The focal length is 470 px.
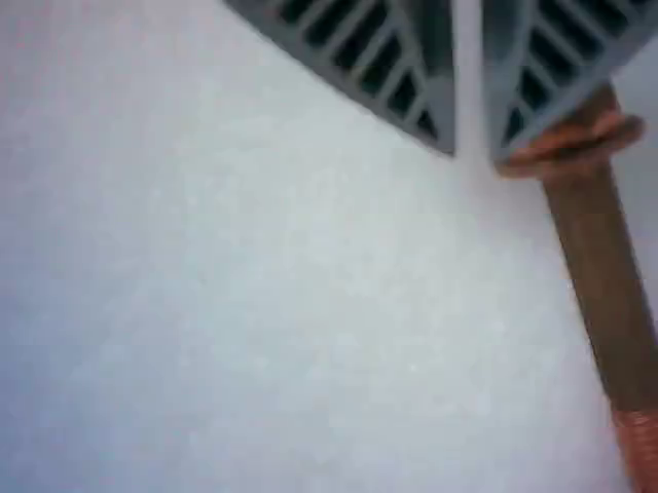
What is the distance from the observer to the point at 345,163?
16.0 centimetres

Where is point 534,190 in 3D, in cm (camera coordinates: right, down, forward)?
(7.4, -1.7, 16.0)

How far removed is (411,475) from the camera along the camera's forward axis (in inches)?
5.90

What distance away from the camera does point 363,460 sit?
0.150 metres

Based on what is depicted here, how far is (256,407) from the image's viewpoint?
0.152 metres

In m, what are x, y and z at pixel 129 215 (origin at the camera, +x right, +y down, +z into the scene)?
(-0.062, -0.008, 0.155)

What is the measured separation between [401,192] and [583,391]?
0.088 m

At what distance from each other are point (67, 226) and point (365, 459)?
0.405 feet

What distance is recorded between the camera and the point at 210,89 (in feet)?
0.531

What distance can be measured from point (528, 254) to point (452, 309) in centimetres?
3.2

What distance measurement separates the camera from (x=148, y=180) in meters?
0.156

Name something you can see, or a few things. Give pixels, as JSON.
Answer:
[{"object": "copper-coloured bolt", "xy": [601, 298]}]

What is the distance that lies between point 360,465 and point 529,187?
0.108 m

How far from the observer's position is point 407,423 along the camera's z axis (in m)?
0.152

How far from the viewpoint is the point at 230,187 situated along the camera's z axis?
0.158 m
